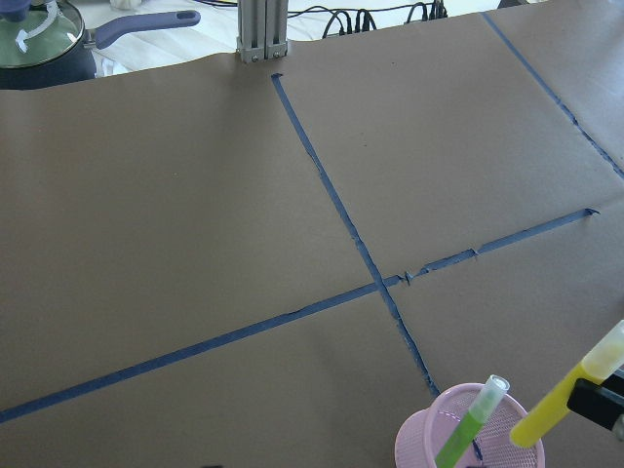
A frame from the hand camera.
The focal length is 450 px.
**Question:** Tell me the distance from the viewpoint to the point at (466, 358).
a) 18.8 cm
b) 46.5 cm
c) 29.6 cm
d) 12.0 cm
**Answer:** b)

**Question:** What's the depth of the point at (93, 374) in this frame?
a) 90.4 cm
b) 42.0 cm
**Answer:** b)

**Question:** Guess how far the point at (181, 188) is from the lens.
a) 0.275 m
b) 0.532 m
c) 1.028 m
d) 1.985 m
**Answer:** b)

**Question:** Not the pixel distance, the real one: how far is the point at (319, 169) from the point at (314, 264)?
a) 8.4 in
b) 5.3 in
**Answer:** b)

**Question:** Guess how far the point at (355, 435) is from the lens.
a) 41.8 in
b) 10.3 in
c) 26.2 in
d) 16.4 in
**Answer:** d)

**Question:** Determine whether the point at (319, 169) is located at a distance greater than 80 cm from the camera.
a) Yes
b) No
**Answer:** b)

